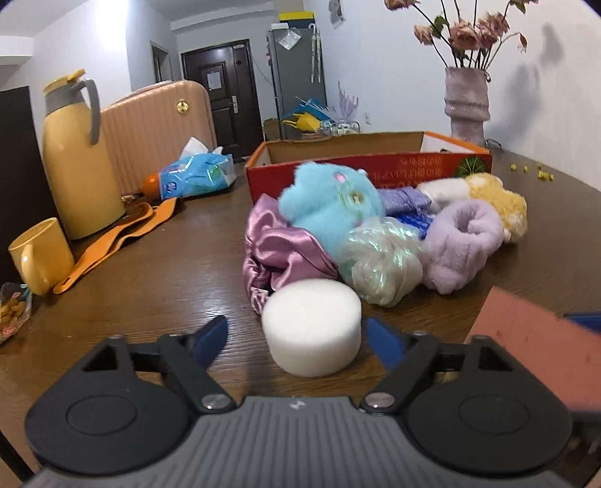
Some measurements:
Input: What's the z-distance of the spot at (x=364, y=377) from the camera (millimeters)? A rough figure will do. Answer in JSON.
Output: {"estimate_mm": 149}
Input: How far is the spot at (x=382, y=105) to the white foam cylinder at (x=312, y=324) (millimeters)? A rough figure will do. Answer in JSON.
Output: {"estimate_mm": 1815}
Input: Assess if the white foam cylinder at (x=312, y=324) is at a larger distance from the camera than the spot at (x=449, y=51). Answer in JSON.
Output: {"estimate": false}
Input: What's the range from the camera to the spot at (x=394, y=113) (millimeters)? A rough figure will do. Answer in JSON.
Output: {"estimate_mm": 1457}
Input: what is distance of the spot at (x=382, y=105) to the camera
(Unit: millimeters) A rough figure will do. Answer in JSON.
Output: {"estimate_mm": 1585}
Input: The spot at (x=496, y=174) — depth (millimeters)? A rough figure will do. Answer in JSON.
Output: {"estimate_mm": 448}
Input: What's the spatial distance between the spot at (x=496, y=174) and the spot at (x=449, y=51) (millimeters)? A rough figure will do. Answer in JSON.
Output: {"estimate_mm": 777}
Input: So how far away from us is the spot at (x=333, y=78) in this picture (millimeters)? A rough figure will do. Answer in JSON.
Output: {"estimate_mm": 2396}
